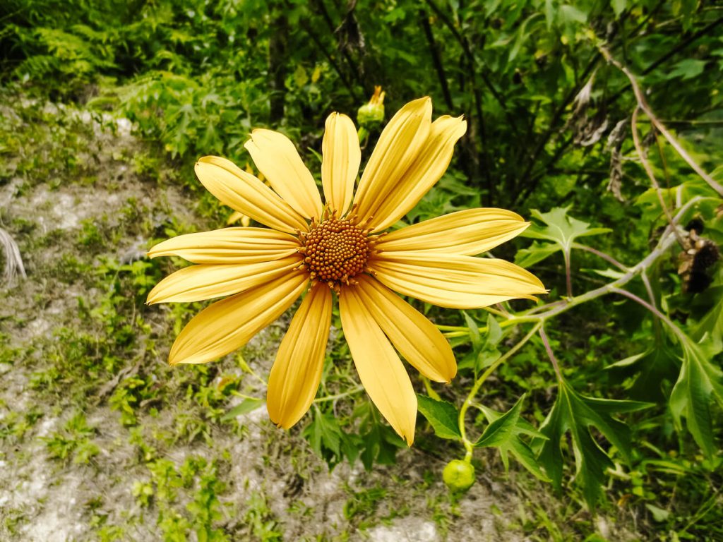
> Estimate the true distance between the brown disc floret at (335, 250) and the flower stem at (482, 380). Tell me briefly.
Roughly 6.8 centimetres in a straight line.
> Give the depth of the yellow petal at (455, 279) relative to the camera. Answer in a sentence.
I'd say 19.6 centimetres.
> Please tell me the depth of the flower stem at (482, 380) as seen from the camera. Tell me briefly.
Estimated at 20.2 centimetres.
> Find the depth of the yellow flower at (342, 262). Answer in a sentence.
That's 20.3 centimetres.
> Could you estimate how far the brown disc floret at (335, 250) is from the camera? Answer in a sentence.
It's 20.3 centimetres away.
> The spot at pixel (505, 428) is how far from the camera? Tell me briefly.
Somewhere near 19.3 centimetres.
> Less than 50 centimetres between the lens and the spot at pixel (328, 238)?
yes
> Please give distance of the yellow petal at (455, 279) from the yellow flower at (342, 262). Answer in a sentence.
My estimate is 3.9 centimetres.
